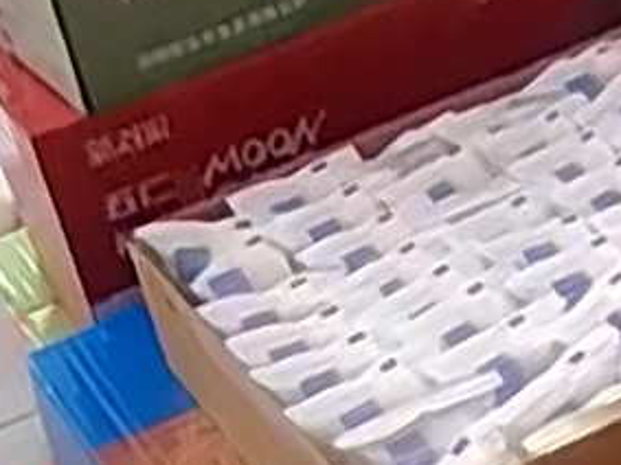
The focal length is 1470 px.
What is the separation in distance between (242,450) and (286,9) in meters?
0.315

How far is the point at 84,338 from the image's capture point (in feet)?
3.044

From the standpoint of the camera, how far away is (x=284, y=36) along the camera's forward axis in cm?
102.0

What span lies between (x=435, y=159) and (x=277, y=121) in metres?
0.144

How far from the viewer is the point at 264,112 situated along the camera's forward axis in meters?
0.997

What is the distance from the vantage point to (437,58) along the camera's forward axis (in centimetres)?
104.0

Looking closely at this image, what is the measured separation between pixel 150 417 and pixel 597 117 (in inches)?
12.98

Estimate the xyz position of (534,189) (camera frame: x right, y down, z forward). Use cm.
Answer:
(12.9, -2.5, 85.0)

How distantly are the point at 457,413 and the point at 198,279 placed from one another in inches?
8.06

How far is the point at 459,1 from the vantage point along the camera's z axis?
3.421 feet

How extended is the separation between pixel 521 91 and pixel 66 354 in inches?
12.86

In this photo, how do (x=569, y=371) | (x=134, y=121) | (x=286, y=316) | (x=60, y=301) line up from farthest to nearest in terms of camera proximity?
1. (x=60, y=301)
2. (x=134, y=121)
3. (x=286, y=316)
4. (x=569, y=371)

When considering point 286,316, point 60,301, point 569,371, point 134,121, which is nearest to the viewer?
point 569,371

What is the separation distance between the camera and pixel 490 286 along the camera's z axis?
2.540 ft

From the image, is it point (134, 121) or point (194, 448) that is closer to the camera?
point (194, 448)

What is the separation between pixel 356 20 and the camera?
100.9 centimetres

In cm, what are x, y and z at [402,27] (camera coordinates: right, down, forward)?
(6.4, -14.0, 102.3)

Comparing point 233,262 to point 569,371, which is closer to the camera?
point 569,371

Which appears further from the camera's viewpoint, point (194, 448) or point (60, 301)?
point (60, 301)

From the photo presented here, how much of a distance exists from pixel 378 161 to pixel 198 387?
172mm

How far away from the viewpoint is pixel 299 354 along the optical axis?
2.457ft

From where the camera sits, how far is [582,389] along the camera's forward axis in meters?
0.679

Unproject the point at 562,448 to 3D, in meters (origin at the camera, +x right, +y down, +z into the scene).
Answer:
(0.111, 0.095, 0.640)
